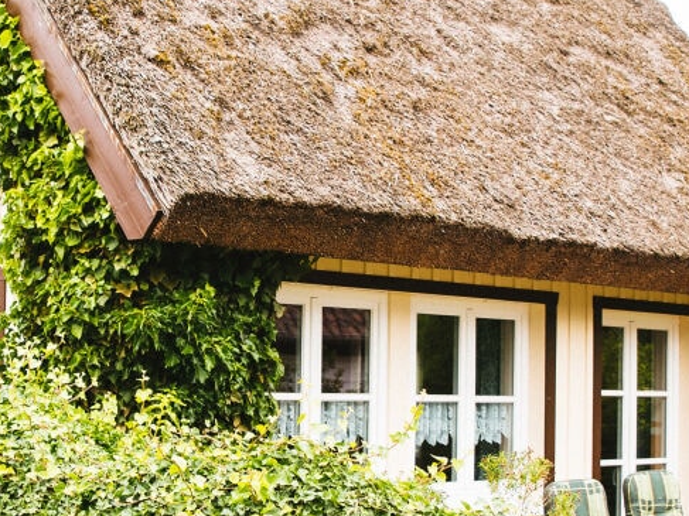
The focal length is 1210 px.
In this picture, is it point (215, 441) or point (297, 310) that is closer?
point (215, 441)

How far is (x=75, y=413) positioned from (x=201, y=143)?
1.51 m

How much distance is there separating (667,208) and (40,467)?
17.9 ft

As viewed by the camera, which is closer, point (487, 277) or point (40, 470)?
point (40, 470)

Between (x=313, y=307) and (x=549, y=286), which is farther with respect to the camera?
(x=549, y=286)

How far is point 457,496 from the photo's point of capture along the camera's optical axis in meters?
7.99

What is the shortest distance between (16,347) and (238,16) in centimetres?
228

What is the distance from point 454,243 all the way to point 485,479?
2.13 meters

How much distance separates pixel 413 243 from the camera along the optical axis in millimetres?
6575

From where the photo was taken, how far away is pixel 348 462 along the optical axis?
404 cm

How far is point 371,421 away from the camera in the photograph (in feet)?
25.0

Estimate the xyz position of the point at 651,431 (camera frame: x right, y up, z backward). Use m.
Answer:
(2.45, -1.39, -9.72)

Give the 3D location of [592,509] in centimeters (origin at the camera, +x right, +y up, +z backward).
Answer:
(155, -158, -764)

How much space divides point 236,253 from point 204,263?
0.62ft

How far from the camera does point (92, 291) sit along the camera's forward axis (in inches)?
241

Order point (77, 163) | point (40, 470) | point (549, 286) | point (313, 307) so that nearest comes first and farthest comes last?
1. point (40, 470)
2. point (77, 163)
3. point (313, 307)
4. point (549, 286)

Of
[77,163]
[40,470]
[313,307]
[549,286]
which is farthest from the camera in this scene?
[549,286]

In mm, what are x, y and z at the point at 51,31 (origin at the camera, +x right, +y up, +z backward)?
(-1504, 1162, -6203)

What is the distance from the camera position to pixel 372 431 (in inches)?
300

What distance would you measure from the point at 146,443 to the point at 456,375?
154 inches

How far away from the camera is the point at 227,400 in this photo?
6.22m

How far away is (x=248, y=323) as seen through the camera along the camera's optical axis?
6337 millimetres

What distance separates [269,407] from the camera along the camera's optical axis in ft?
21.1
